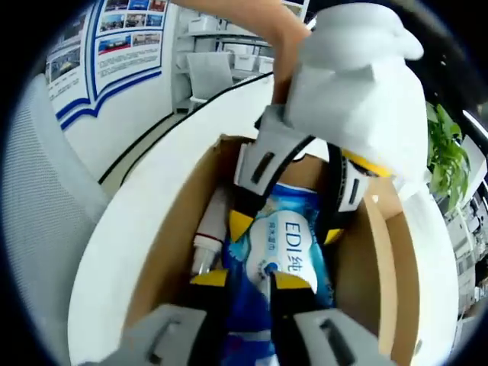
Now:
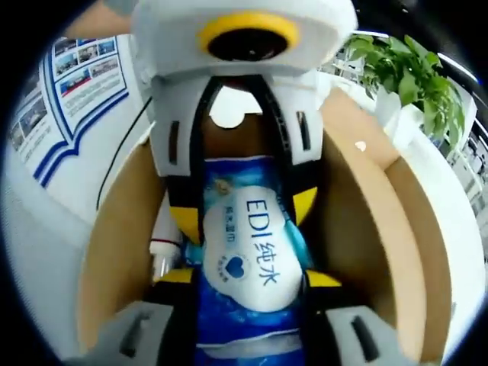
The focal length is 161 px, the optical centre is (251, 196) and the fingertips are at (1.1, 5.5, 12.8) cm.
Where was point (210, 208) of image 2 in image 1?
[257, 220]
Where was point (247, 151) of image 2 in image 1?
[298, 182]
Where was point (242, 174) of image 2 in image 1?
[287, 200]
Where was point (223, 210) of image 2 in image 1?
[267, 224]
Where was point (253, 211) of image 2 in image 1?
[290, 231]
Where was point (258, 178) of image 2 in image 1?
[299, 207]
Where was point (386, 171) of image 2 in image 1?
[387, 222]
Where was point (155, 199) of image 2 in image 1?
[207, 196]
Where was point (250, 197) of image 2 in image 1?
[289, 219]
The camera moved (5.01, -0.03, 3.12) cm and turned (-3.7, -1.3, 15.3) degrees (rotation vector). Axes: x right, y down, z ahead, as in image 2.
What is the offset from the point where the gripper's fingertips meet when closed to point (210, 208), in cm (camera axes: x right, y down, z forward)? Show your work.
Same point in image 1: (257, 220)
Lens distortion: small
Without the rotation = (257, 220) rotated by (3.7, 1.3, -15.3) degrees = (265, 207)
Disparity in x = 265 − 210 = 55 px
Pixels from centre = 265 − 251 = 14 px
Depth = (focal length × move right − pixels from centre × move ahead) / disparity = (161 × 5.01 − 14 × 3.12) / 55 = (806.61 − 43.68) / 55 = 762.93 / 55 = 13.9 cm
Right of the camera ≈ -3.7 cm
Down from the camera ≈ 1.1 cm
Offset = (right, down, depth) − fingertips = (-3.7, 1.1, 13.9) − (1.1, 5.5, 12.8) = (-4.8, -4.4, 1.1) cm
Between the fingers? no
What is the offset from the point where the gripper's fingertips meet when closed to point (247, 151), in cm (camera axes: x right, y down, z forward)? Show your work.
Same point in image 1: (298, 182)
Lens distortion: small
Without the rotation = (298, 182) rotated by (3.7, 1.3, -15.3) degrees = (296, 159)
Disparity in x = 296 − 247 = 49 px
Pixels from centre = 296 − 251 = 45 px
Depth = (focal length × move right − pixels from centre × move ahead) / disparity = (161 × 5.01 − 45 × 3.12) / 49 = (806.61 − 140.4) / 49 = 666.21 / 49 = 13.6 cm
Right of the camera = (x − centre x) × depth / focal length = (247 − 251) × 13.6 / 161 = -0.3 cm
Down from the camera = (y − centre y) × depth / focal length = (151 − 196) × 13.6 / 161 = -3.8 cm
Offset = (right, down, depth) − fingertips = (-0.3, -3.8, 13.6) − (1.1, 5.5, 12.8) = (-1.4, -9.3, 0.8) cm
Between the fingers? no
